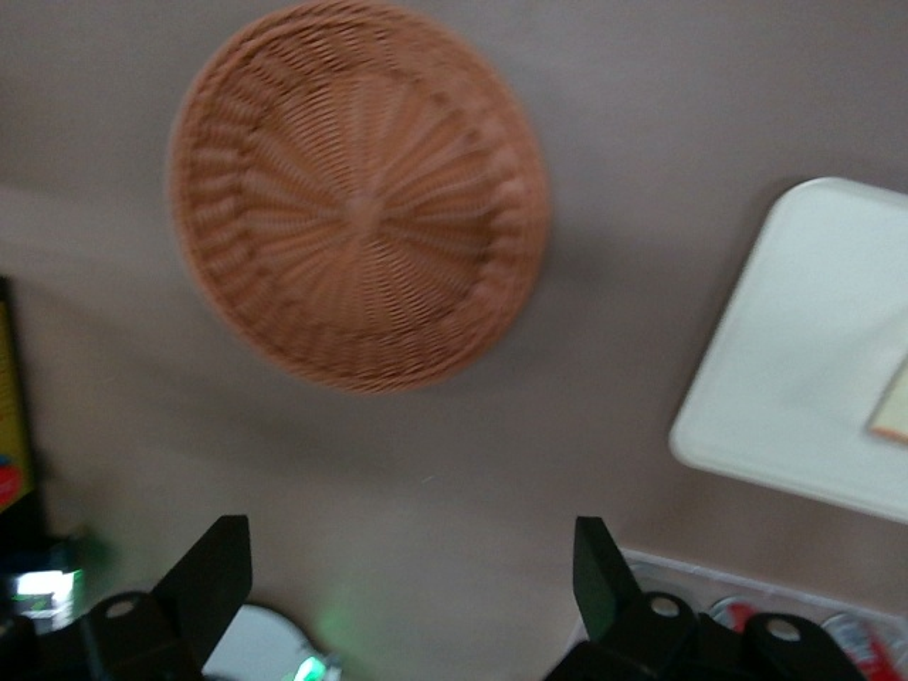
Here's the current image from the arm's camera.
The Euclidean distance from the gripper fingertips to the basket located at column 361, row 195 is 35.2 cm.
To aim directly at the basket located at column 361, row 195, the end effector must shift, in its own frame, up.
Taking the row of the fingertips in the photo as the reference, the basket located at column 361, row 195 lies above it.
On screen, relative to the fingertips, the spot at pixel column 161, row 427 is higher.
